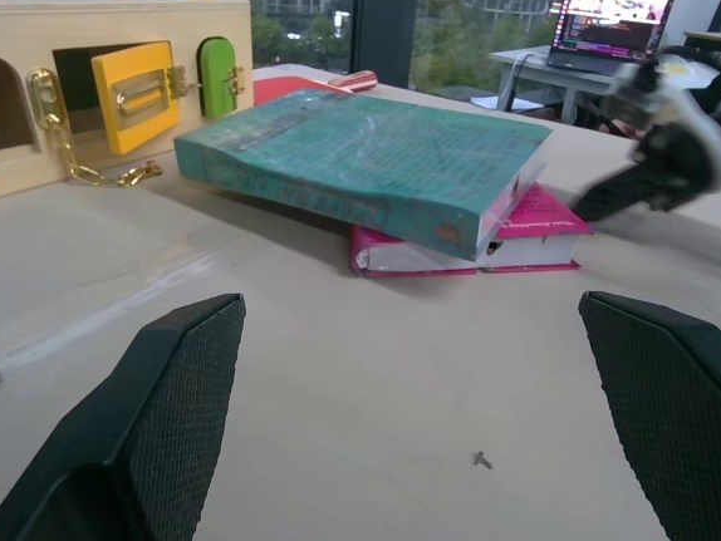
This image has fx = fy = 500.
the teal book at pixel 368,157 depth value: 34.7 centimetres.
the teal book at pixel 368,157–the spot at 614,389 distance: 27.9 centimetres.
depth difference (the spot at 39,338 farther than the spot at 617,403): 14.5 centimetres.
the spot at 288,156 camera depth: 35.1 centimetres.
the spot at 391,503 range from camera: 17.3 centimetres.
